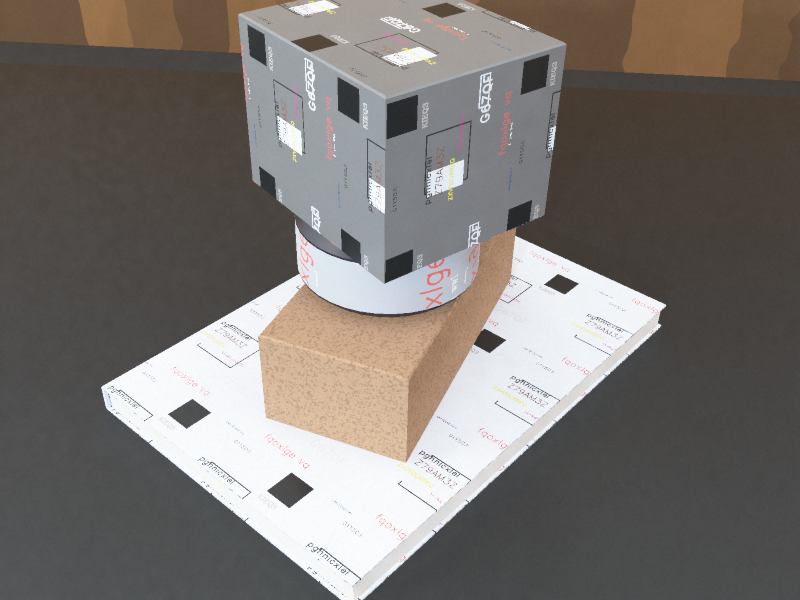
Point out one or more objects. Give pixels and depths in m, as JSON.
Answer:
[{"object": "box", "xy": [400, 123], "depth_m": 0.326}]

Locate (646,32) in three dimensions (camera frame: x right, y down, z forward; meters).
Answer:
(0.667, -0.724, 2.481)

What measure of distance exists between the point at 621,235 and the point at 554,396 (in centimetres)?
18.1

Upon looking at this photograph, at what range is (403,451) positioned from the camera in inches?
15.64

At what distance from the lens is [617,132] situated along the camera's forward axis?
0.701 m

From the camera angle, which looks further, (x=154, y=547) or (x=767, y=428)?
(x=767, y=428)

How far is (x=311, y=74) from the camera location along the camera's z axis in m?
0.351

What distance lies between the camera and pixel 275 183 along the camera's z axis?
0.409 meters

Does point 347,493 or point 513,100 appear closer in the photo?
point 513,100

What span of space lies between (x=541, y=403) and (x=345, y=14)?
0.198 metres

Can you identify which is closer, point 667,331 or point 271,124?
point 271,124

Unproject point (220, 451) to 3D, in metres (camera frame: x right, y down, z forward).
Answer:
(-0.079, 0.067, 0.406)

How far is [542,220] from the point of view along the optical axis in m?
0.596

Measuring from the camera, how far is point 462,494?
0.399 meters

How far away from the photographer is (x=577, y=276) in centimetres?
51.9

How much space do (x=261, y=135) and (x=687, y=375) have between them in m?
0.248

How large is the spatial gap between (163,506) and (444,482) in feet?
0.403

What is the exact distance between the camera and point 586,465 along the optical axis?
0.423m
